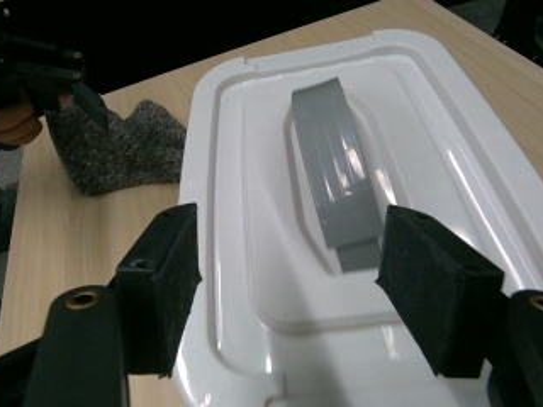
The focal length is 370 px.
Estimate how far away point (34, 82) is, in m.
0.299
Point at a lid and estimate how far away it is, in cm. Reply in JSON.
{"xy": [292, 360], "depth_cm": 14.5}
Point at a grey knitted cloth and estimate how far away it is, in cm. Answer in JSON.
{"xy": [128, 156], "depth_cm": 37.8}
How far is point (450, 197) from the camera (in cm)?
18.3
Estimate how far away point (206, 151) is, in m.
0.220
